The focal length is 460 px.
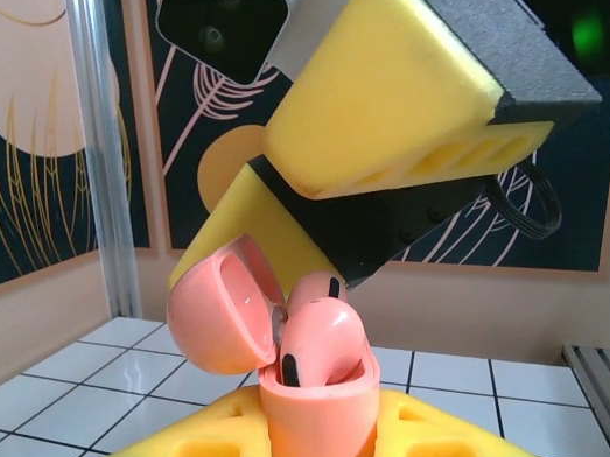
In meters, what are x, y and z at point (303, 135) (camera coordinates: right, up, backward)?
(0.000, 0.016, -0.080)

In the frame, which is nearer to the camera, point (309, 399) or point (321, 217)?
point (309, 399)

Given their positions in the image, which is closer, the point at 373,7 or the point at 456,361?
the point at 373,7

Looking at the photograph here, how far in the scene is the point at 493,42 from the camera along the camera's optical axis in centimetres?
8.3

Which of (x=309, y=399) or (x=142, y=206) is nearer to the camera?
(x=309, y=399)

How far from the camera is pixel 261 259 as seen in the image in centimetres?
10.5

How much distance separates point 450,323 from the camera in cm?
68.5

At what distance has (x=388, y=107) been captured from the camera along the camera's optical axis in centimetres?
7.8

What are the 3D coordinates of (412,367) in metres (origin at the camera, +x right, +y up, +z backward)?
(0.141, -0.182, -0.594)

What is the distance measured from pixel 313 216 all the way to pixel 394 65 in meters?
0.095

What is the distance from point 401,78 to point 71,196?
2.539 feet

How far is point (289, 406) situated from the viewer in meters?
0.070

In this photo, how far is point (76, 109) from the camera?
2.462 ft

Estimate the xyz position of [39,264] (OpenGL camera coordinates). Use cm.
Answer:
(-39.6, -5.3, -68.4)

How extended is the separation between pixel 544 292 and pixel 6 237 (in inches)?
29.53

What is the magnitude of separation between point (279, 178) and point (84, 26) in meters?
0.723

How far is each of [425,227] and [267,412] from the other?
10.6 centimetres

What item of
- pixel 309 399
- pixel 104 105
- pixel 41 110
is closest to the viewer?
pixel 309 399

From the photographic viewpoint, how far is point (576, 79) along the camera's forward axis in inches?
3.71

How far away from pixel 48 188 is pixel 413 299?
57.8 cm

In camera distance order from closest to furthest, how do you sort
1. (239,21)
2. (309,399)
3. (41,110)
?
(309,399) < (239,21) < (41,110)

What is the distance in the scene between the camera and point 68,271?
73.7 cm

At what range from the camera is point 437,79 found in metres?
0.076
